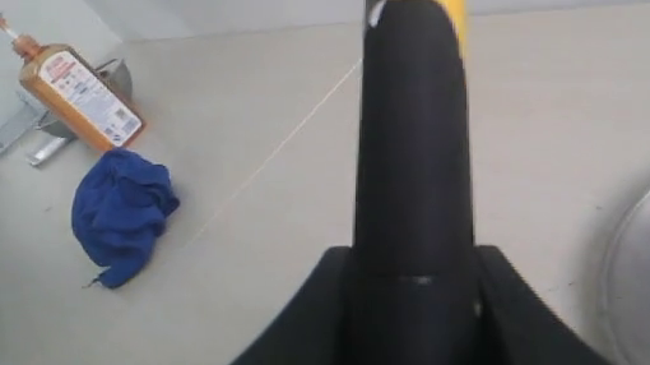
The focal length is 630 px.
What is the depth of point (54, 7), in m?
1.743
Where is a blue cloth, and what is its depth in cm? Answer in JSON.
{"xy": [121, 204], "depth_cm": 77.1}
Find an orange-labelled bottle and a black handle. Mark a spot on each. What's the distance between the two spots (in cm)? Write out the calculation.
Orange-labelled bottle: pixel (78, 95), depth ≈ 107.7 cm
Black handle: pixel (416, 152), depth ≈ 9.5 cm
Gap in the image plane ≈ 55.9 cm
Depth gap = 107.7 - 9.5 = 98.2 cm
Straight-line distance = √(gap in the image plane² + depth gap²) = √(55.9² + 98.2²) = 113.0 cm
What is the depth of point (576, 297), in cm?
39.4
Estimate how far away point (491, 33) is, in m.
0.707
